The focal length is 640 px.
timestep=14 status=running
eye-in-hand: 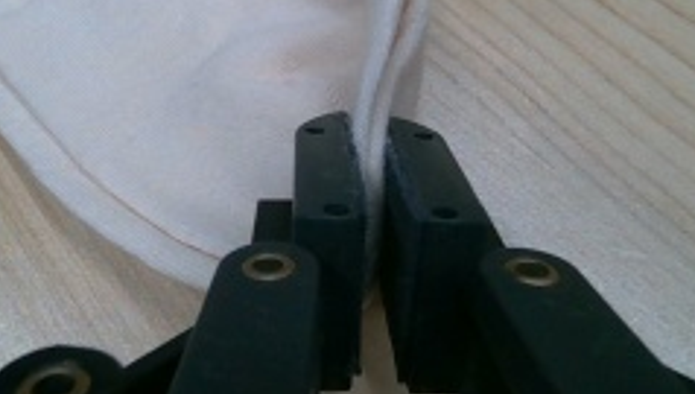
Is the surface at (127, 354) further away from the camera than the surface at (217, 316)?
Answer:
Yes
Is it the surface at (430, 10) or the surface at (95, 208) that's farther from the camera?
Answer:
That would be the surface at (430, 10).
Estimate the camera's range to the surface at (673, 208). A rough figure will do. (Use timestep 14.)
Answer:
Roughly 11 centimeters from the viewpoint.
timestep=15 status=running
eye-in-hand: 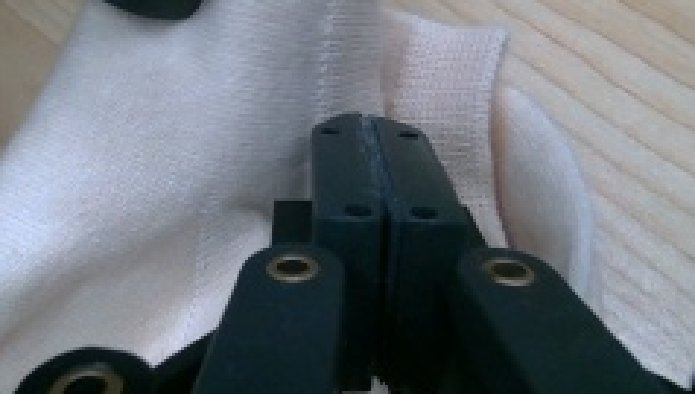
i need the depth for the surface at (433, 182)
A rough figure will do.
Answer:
Around 8 centimeters.
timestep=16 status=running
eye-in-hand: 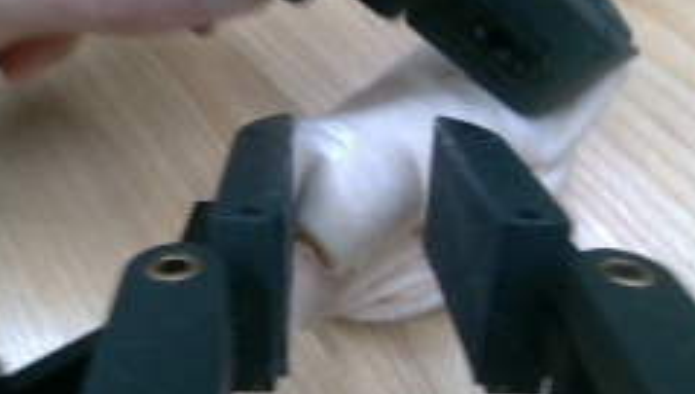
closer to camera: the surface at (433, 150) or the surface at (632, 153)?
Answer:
The surface at (433, 150) is the nearer one.
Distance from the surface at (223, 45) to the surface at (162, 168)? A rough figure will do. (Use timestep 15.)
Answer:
About 2 centimeters, straight-line.
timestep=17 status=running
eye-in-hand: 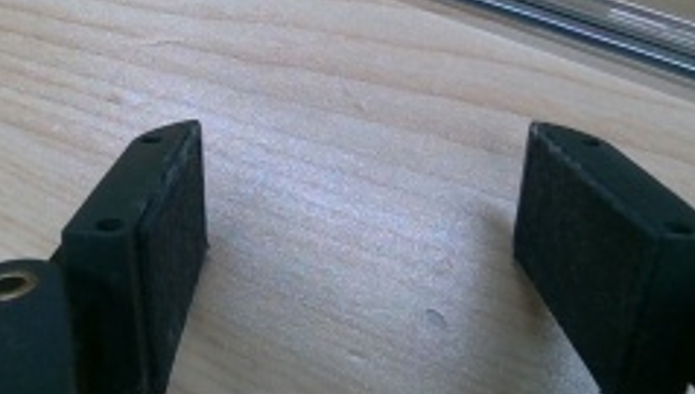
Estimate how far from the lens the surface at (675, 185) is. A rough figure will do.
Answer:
Somewhere near 12 centimeters.
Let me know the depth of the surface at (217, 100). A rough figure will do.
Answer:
Approximately 12 centimeters.
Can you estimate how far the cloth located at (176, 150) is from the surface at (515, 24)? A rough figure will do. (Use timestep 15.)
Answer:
About 9 centimeters, straight-line.
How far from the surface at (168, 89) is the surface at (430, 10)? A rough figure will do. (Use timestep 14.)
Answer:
Somewhere around 6 centimeters.
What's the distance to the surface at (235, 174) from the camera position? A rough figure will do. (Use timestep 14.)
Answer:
It's 10 centimeters away.
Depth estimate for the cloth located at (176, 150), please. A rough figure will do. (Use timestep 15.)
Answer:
About 9 centimeters from the camera.
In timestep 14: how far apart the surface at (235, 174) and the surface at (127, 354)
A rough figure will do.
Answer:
Roughly 3 centimeters in a straight line.
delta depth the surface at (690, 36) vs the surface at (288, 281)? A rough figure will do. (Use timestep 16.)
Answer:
Around 10 centimeters deeper.
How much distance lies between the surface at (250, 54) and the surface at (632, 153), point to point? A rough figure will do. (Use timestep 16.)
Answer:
Looks like 11 centimeters.
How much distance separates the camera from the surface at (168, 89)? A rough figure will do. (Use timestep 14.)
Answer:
About 11 centimeters.
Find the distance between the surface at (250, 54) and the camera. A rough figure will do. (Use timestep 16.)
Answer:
That's 19 centimeters.
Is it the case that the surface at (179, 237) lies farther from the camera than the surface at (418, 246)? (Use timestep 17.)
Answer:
No
